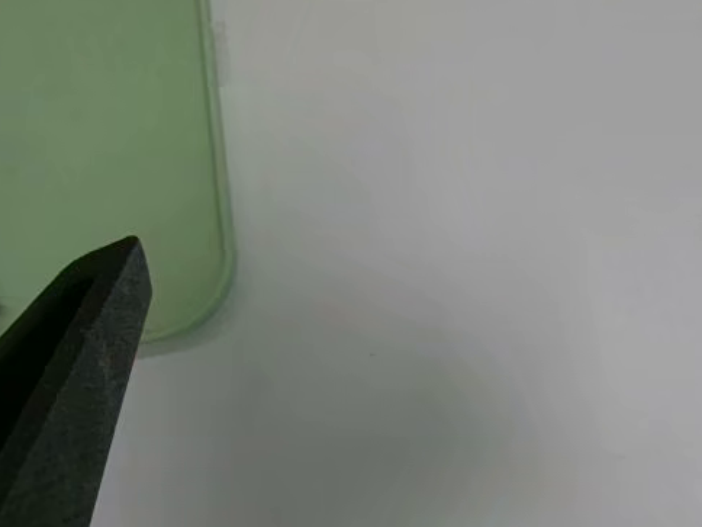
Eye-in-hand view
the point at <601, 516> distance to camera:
335 millimeters
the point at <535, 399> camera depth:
351 millimeters
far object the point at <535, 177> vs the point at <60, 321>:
the point at <535, 177>
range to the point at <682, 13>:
378 millimeters
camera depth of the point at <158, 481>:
375 millimeters
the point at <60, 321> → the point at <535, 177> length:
290 millimeters
